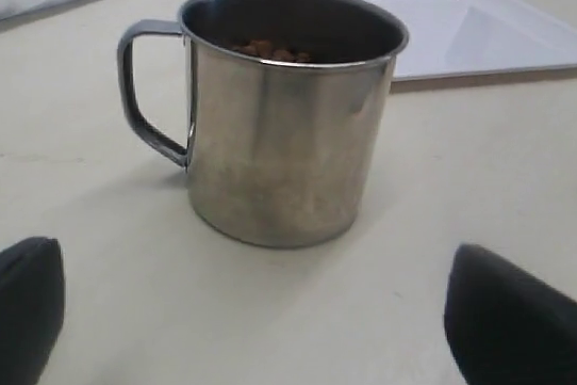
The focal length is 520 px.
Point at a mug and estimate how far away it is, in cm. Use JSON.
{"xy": [276, 156], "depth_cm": 17.7}
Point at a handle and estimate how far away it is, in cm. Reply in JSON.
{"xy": [150, 134], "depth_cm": 21.6}
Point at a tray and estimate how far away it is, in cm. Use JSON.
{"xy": [470, 30], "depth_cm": 41.3}
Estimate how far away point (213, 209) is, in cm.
20.2
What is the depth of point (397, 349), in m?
0.17
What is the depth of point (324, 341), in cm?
16.8
